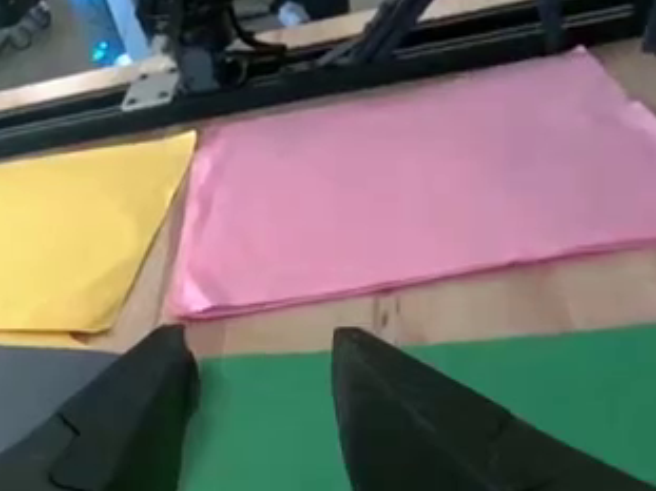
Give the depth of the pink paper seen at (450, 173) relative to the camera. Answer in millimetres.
478
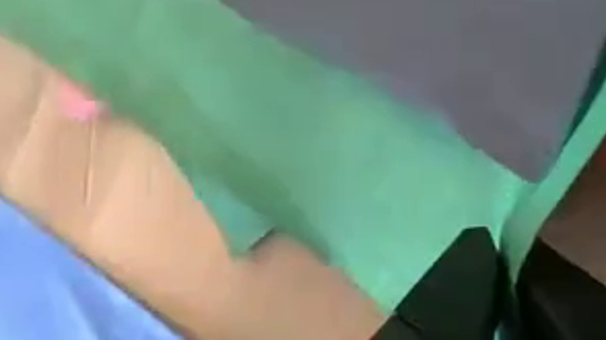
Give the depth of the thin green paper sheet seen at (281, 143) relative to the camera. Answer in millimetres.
167
